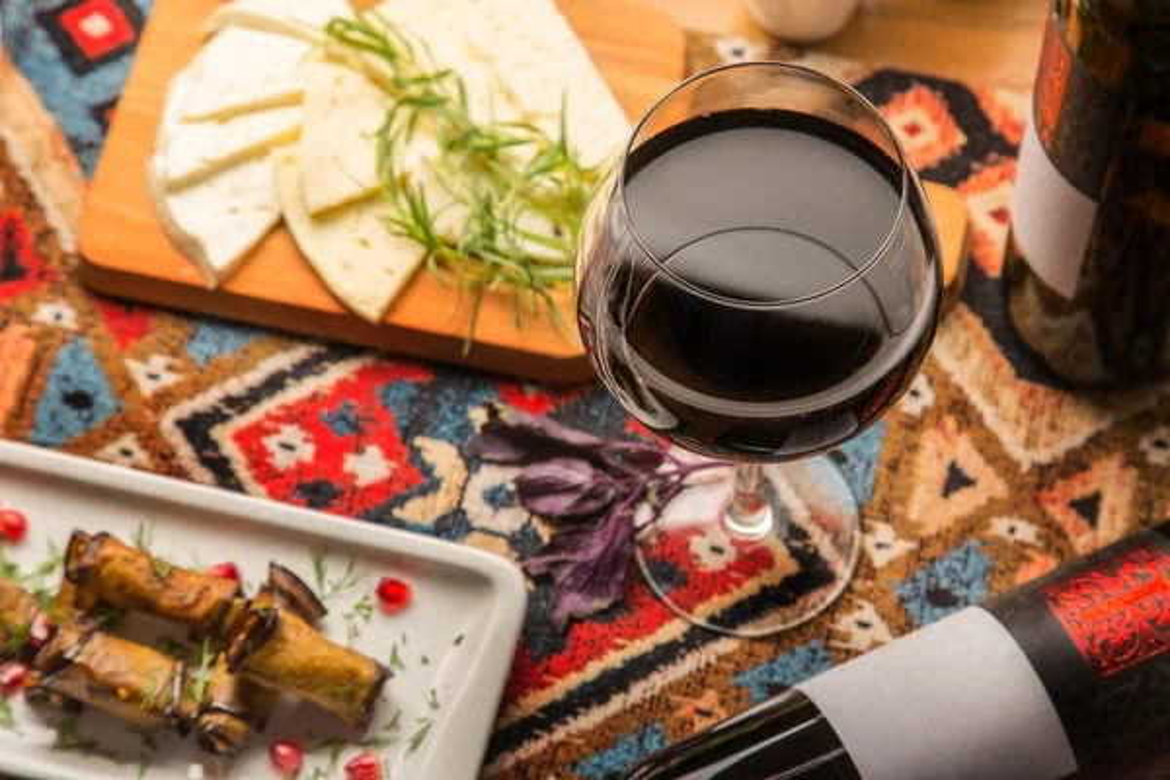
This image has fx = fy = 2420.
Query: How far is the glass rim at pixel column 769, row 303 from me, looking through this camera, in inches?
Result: 25.6 in
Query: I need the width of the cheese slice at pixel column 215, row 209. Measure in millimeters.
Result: 43 mm
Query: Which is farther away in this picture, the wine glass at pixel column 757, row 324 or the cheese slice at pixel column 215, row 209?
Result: the cheese slice
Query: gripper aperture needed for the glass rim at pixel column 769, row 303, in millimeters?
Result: 81 mm
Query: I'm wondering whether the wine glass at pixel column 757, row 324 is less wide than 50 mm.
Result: nope
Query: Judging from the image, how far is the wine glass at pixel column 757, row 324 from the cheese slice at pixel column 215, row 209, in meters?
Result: 0.297 m
